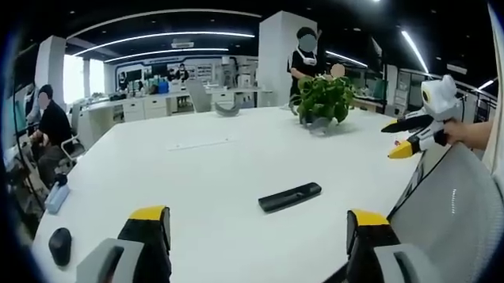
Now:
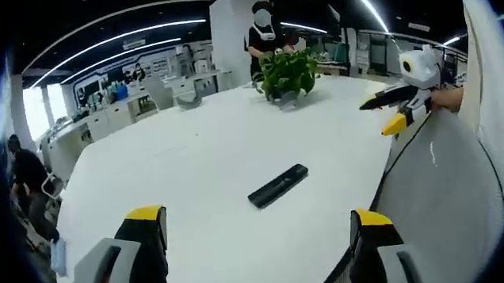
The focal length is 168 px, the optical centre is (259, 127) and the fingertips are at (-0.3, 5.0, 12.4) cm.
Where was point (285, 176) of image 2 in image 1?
[299, 190]
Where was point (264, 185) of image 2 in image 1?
[276, 193]
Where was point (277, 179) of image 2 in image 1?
[290, 191]
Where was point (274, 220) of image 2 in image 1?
[279, 227]
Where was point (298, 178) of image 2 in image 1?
[310, 195]
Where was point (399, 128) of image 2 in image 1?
[404, 154]
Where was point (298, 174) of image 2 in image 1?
[311, 191]
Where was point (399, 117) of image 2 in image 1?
[406, 144]
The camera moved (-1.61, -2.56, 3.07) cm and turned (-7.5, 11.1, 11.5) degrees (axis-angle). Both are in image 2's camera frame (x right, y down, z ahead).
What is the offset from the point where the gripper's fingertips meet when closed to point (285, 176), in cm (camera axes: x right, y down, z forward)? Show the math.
In image 1: (299, 190)
Lens distortion: too large to triangulate
Depth ≈ 35.7 cm
Right of the camera ≈ 5.7 cm
Down from the camera ≈ 10.9 cm
Offset = (right, down, depth) − fingertips = (5.7, 10.9, 35.7) − (-0.3, 5.0, 12.4) = (6.0, 5.9, 23.3) cm
Between the fingers? no
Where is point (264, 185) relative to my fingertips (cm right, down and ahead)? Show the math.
In image 1: (276, 193)
Lens distortion: too large to triangulate
Depth ≈ 35.6 cm
Right of the camera ≈ 1.0 cm
Down from the camera ≈ 12.8 cm
Offset = (right, down, depth) − fingertips = (1.0, 12.8, 35.6) − (-0.3, 5.0, 12.4) = (1.3, 7.8, 23.2) cm
Between the fingers? no
